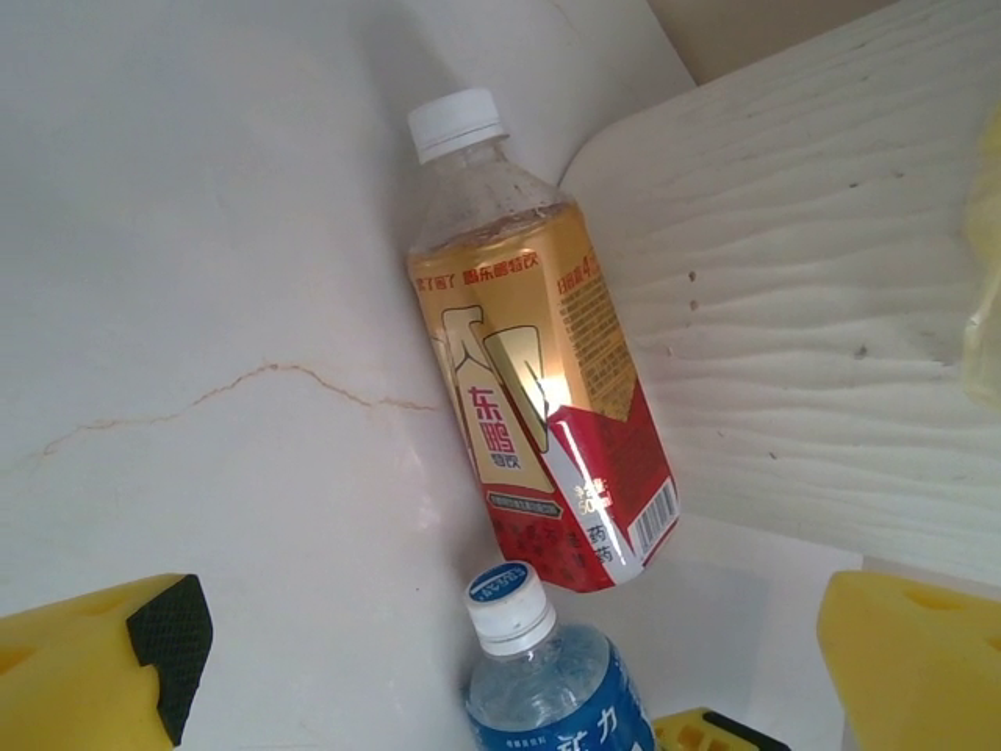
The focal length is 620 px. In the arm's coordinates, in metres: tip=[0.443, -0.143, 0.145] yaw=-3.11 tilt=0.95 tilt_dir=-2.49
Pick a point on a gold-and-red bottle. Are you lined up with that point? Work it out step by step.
Gold-and-red bottle: pixel (540, 423)
Where the gripper would land if lowered straight down: (193, 512)
Gap right in the picture ≈ 0.089 m
Gap up in the picture ≈ 0.023 m
Picture right, in the arm's axes = (cos(yaw), sin(yaw)) = (cos(-3.11), sin(-3.11)) = (-1.000, -0.032)
Picture up, in the arm's axes = (-sin(yaw), cos(yaw)) = (0.032, -1.000)
Move = gap right * picture right + gap up * picture up = 0.089 * (-1.000, -0.032) + 0.023 * (0.032, -1.000) = (-0.088, -0.026) m
Target = tip + move = (0.443, -0.143) + (-0.088, -0.026) = (0.355, -0.169) m
Distance to move = sqrt((-0.088)^2 + (-0.026)^2) = 0.092 m
Lined up (within 0.02 m)? 0.092 >= 0.02, so no
